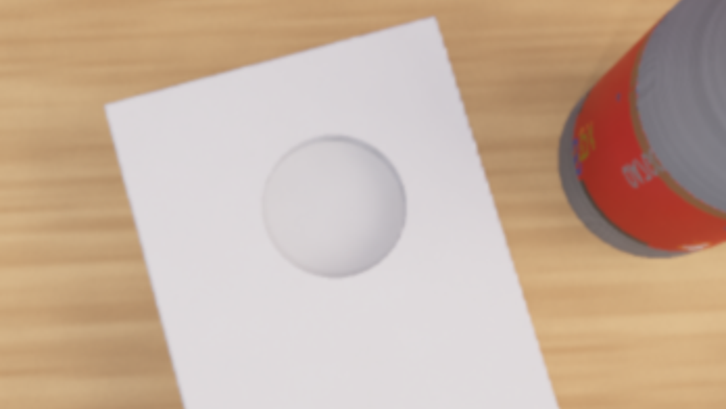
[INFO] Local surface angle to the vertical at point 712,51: 28°
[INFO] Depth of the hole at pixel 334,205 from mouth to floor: 0.007 m
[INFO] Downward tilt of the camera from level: 80°
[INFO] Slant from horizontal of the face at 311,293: 0°
